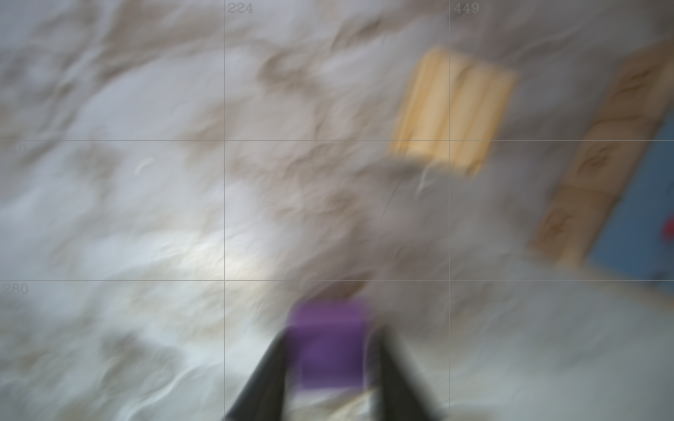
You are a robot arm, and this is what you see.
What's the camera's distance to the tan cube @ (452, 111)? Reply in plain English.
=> The camera is 7.5 cm from the tan cube @ (452, 111).
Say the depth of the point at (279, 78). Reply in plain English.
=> That's 8.6 cm.
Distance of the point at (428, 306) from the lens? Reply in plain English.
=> 10.4 cm, roughly.
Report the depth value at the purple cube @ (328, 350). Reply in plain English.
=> 8.8 cm or so.
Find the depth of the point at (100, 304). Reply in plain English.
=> The point at (100, 304) sits about 10.2 cm away.
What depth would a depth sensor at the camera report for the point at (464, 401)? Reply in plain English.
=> Roughly 11.5 cm from the viewpoint.
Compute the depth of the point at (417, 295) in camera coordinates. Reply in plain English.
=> Estimated at 10.3 cm.
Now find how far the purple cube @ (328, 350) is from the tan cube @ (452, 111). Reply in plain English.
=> Just about 8.9 cm.
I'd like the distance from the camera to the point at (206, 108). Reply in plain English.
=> It's 8.8 cm away.
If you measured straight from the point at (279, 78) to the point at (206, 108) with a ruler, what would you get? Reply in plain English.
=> About 2.9 cm, straight-line.
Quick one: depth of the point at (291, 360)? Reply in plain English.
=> The depth is 8.9 cm.
